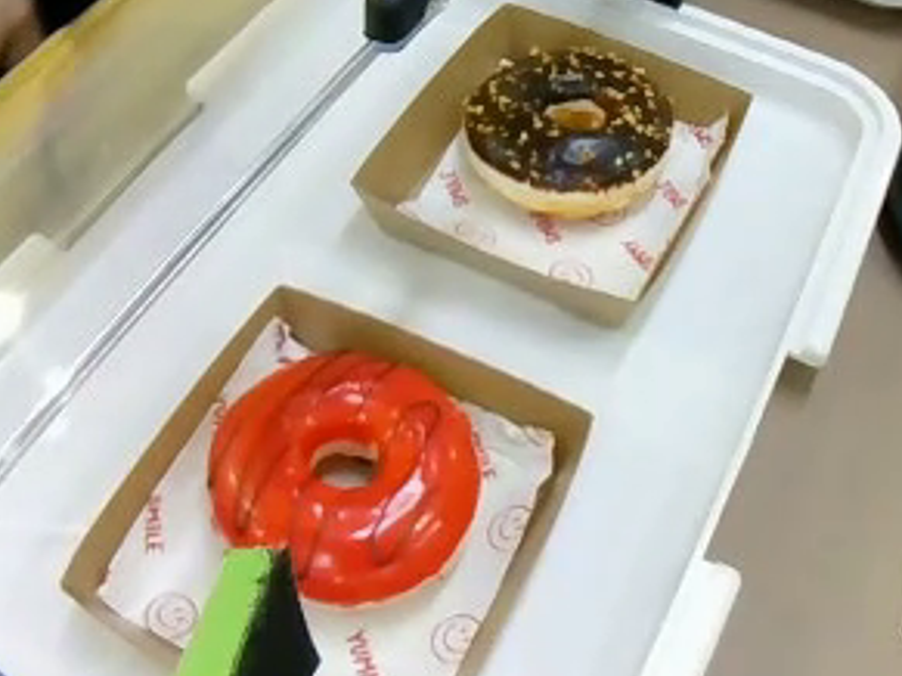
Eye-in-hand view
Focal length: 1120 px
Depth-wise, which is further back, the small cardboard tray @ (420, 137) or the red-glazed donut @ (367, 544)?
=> The small cardboard tray.
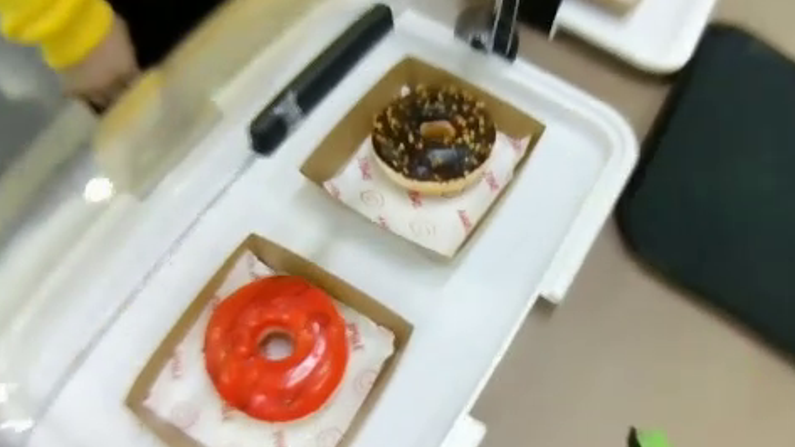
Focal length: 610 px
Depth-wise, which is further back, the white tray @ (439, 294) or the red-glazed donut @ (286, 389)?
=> The white tray.
